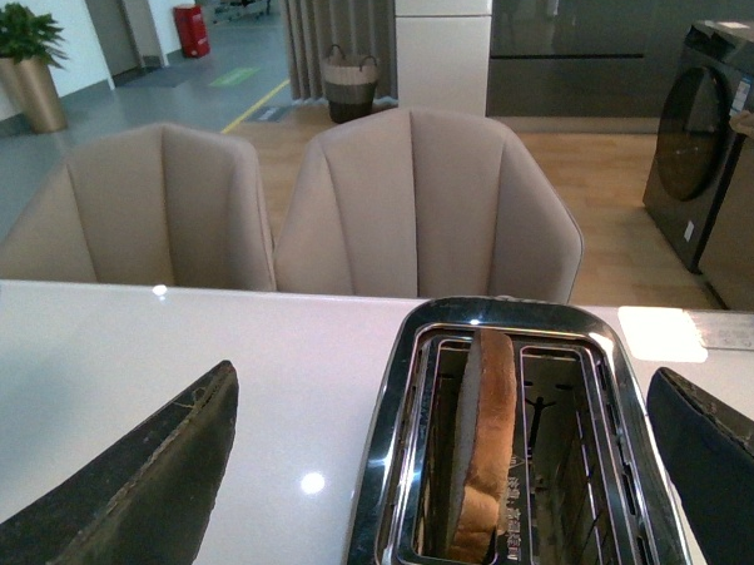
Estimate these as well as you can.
**Question:** How much up or down, in gripper terms, separates the jaws' aim from the bread seen at 484,440?
**Answer:** Offset is 10.9 cm down.

**Question:** Is the toaster seen at 388,466 within a radius of 13 cm around the gripper fingertips? Write 1 for yes and 0 for no.
**Answer:** 0

**Question:** What's the lateral misalignment of the bread seen at 484,440 relative to the jaws?
**Answer:** Around 2.9 cm right.

